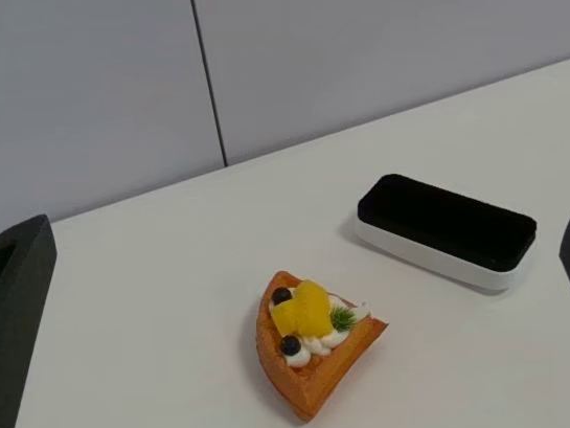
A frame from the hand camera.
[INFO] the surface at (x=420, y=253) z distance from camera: 494 mm
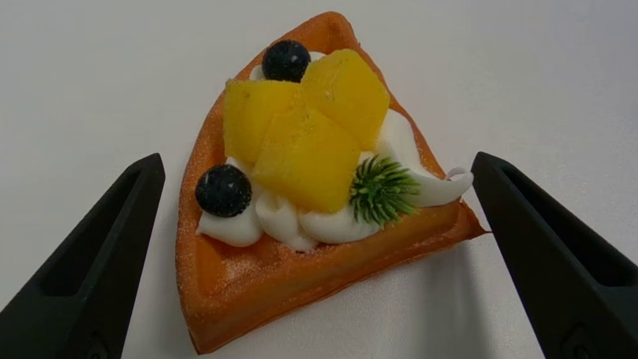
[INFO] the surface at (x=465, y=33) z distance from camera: 178 mm
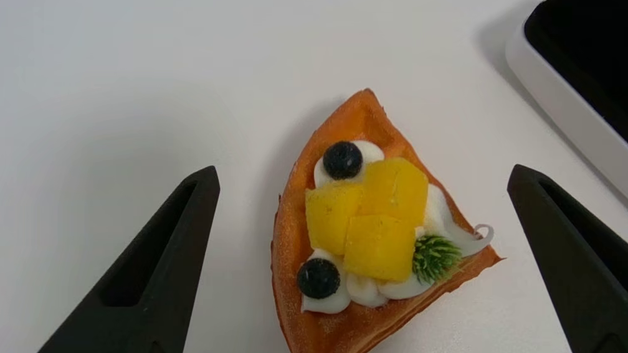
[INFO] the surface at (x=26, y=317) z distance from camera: 163 mm
